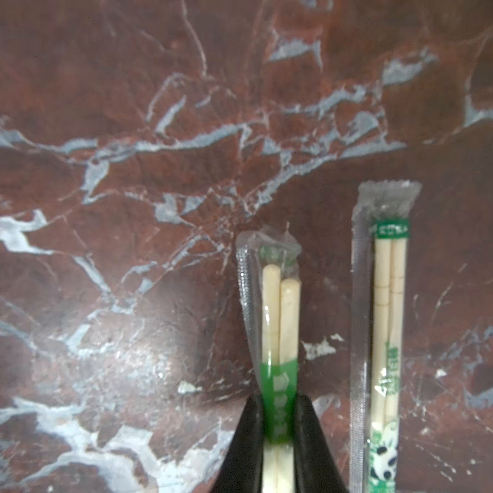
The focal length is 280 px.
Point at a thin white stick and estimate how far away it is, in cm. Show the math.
Location: (382, 243)
Endpoints: (377, 430), (383, 239)
Span in the image = sqrt((383 - 377)^2 + (430 - 239)^2) = 191 px
Actual span ≈ 7.0 cm
Distance from the camera = focal length * actual span / span in the image = 280 * 7.0 / 191 = 10.3 cm
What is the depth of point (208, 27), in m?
0.081
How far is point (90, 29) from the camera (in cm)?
7.8
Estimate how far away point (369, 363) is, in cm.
10.6
